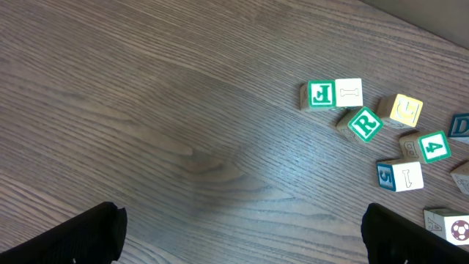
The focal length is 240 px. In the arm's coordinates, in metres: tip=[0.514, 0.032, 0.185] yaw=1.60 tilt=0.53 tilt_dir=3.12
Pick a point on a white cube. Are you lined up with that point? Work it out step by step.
White cube: pixel (399, 171)
Spot straight below the gripper: (229, 172)
Error right in the picture ≈ 0.184 m
Error up in the picture ≈ 0.004 m
Picture right, in the arm's axes = (cos(yaw), sin(yaw)) = (cos(1.60), sin(1.60)) = (-0.029, 1.000)
Picture up, in the arm's axes = (-sin(yaw), cos(yaw)) = (-1.000, -0.029)
Move = error right × picture right + error up × picture up = 0.184 × (-0.029, 1.000) + 0.004 × (-1.000, -0.029) = (-0.009, 0.184) m
Target = tip + move = (0.514, 0.032) + (-0.009, 0.184) = (0.505, 0.216) m
Distance to move = √((-0.009)² + 0.184²) = 0.184 m
Lined up (within 0.02 m)? 0.184 ≥ 0.02, so no
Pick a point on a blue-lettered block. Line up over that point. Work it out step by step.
Blue-lettered block: pixel (458, 133)
Spot straight below the gripper: (229, 172)
Error right in the picture ≈ 0.266 m
Error up in the picture ≈ 0.047 m
Picture right, in the arm's axes = (cos(yaw), sin(yaw)) = (cos(1.60), sin(1.60)) = (-0.029, 1.000)
Picture up, in the arm's axes = (-sin(yaw), cos(yaw)) = (-1.000, -0.029)
Move = error right × picture right + error up × picture up = 0.266 × (-0.029, 1.000) + 0.047 × (-1.000, -0.029) = (-0.055, 0.265) m
Target = tip + move = (0.514, 0.032) + (-0.055, 0.265) = (0.459, 0.297) m
Distance to move = √((-0.055)² + 0.265²) = 0.271 m
Lined up to begin with (within 0.02 m)? 0.271 ≥ 0.02, so no
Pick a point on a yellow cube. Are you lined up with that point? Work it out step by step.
Yellow cube: pixel (399, 108)
Spot straight below the gripper: (229, 172)
Error right in the picture ≈ 0.185 m
Error up in the picture ≈ 0.073 m
Picture right, in the arm's axes = (cos(yaw), sin(yaw)) = (cos(1.60), sin(1.60)) = (-0.029, 1.000)
Picture up, in the arm's axes = (-sin(yaw), cos(yaw)) = (-1.000, -0.029)
Move = error right × picture right + error up × picture up = 0.185 × (-0.029, 1.000) + 0.073 × (-1.000, -0.029) = (-0.078, 0.183) m
Target = tip + move = (0.514, 0.032) + (-0.078, 0.183) = (0.436, 0.215) m
Distance to move = √((-0.078)² + 0.183²) = 0.199 m
Lined up (within 0.02 m)? 0.199 ≥ 0.02, so no
